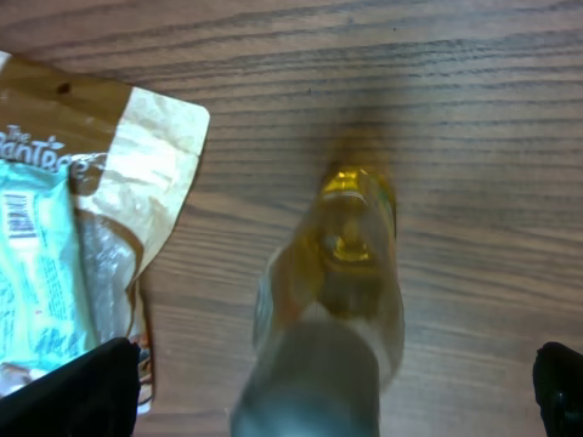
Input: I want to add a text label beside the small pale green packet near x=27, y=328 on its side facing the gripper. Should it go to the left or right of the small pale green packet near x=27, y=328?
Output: Right.
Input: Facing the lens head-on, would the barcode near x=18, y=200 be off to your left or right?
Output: Right.
